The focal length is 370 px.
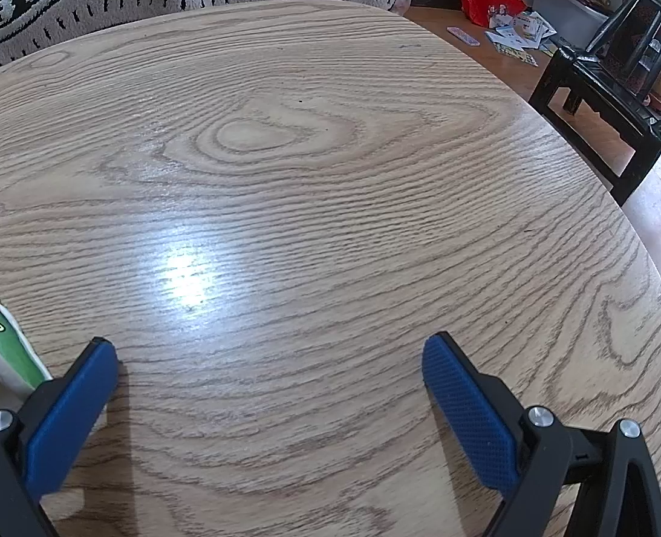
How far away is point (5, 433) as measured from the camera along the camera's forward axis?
48mm

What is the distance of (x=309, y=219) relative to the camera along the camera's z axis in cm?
14.9

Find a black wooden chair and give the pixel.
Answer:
[626, 83]

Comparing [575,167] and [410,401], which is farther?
[575,167]

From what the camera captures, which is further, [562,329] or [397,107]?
[397,107]

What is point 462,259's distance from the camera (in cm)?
14.9

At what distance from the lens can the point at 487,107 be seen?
216mm

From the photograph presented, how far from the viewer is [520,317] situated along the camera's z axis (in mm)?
138

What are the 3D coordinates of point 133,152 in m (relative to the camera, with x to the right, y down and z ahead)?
(-0.096, -0.057, 0.158)

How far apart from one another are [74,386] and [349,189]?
5.11 inches

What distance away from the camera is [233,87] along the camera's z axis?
7.59 inches

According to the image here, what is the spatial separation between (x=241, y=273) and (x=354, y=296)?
0.136 ft

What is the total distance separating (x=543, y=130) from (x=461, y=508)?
0.755 ft

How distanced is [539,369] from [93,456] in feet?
0.531

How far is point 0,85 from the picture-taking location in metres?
0.186

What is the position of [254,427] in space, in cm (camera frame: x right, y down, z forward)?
(-2.2, 4.9, 10.6)

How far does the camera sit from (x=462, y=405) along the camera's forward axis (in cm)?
8.9
